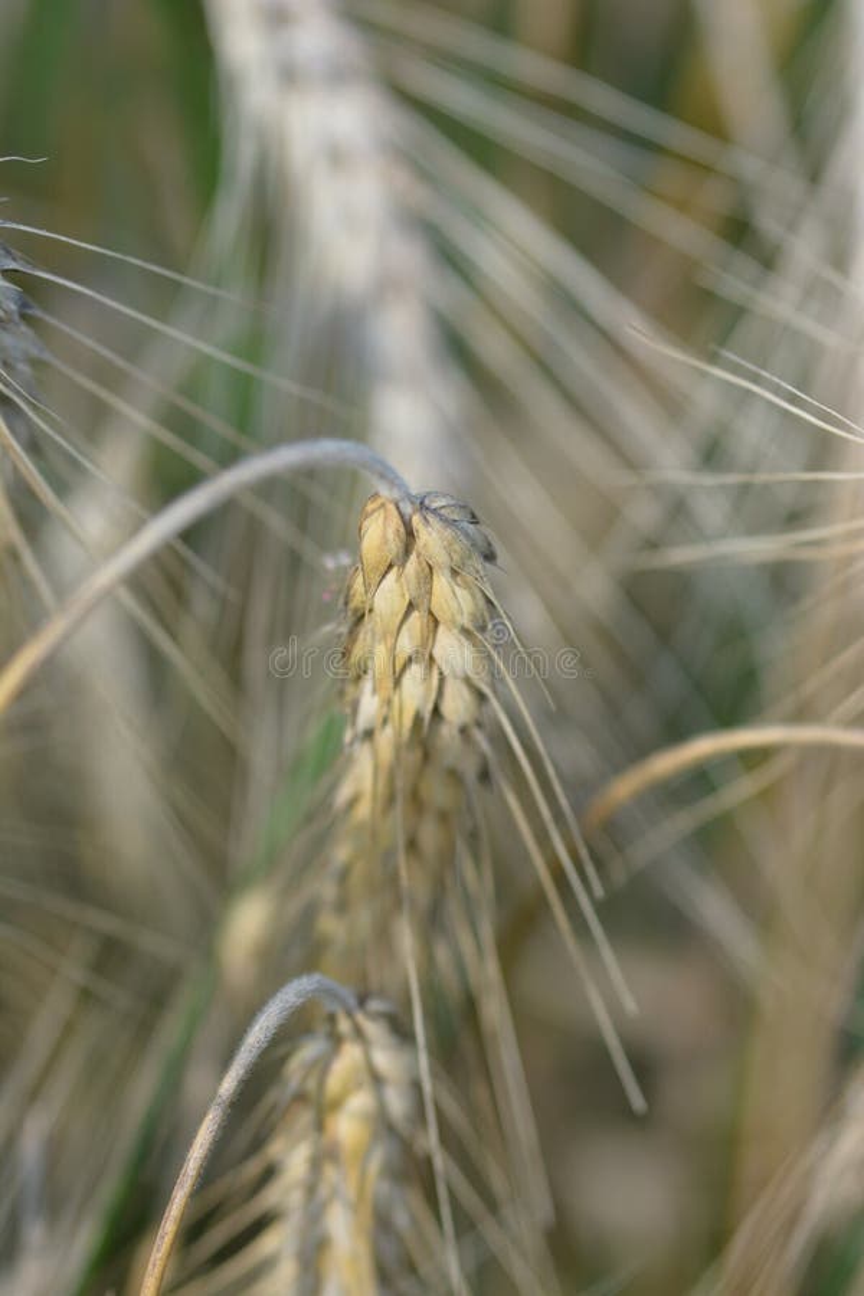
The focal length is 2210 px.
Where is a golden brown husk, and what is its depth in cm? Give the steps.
Pixel: (405, 723)
Endpoints: (379, 982), (435, 494)
Size in the image = sqrt((435 - 379)^2 + (982 - 494)^2) = 491 px
Physical size ≈ 4.8 cm
Depth = focal length * physical size / size in the image = 2210 * 4.8 / 491 = 21.6 cm
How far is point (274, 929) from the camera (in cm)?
26.6
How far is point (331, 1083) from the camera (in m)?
0.234
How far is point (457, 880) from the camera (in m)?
0.242
